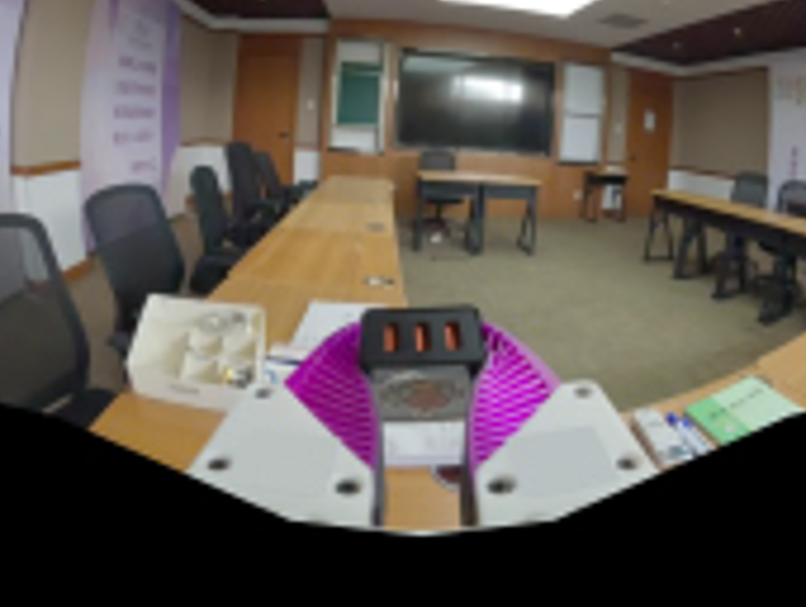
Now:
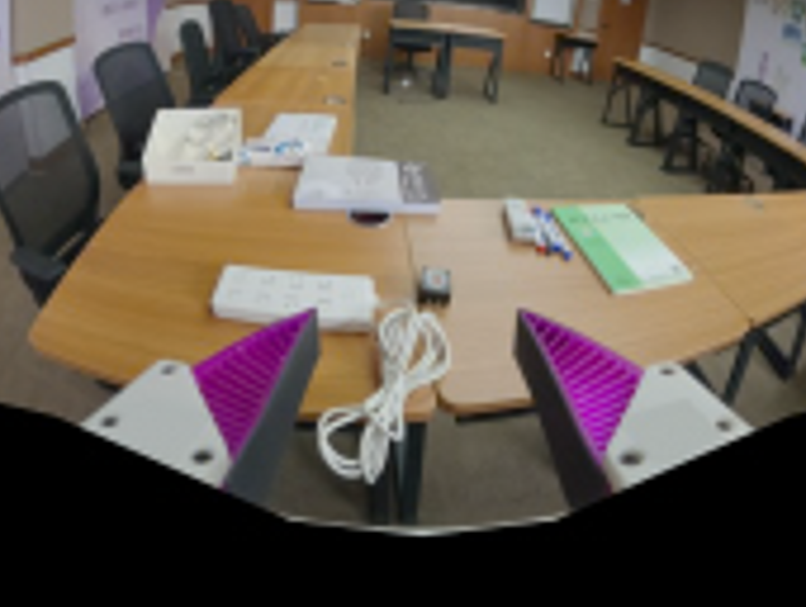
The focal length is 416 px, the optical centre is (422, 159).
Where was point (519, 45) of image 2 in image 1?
[548, 189]
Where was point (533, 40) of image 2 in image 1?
[561, 182]
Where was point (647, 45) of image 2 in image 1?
[674, 169]
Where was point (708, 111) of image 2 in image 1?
[758, 228]
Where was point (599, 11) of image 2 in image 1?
[625, 143]
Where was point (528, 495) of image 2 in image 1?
out of view
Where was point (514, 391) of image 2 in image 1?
out of view
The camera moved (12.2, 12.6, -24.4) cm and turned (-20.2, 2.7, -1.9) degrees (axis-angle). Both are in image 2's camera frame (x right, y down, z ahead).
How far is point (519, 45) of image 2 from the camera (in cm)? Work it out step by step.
Match in image 1: (548, 189)
Lens distortion: small
Without the rotation = (548, 189) rotated by (20.2, -2.7, 1.9) degrees = (532, 44)
Disparity in x = 532 - 519 = 13 px
Pixels from centre = 532 - 422 = 110 px
Depth = (focal length · move right - pixels from centre · move ahead) / disparity = (416 · 12.2 - 110 · (-24.4)) / 13 = (5075.2 - (-2684)) / 13 = 7759.2 / 13 = 596.9 cm
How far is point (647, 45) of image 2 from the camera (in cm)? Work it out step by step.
Match in image 1: (674, 169)
Lens distortion: too large to triangulate
Depth ≈ 645.4 cm
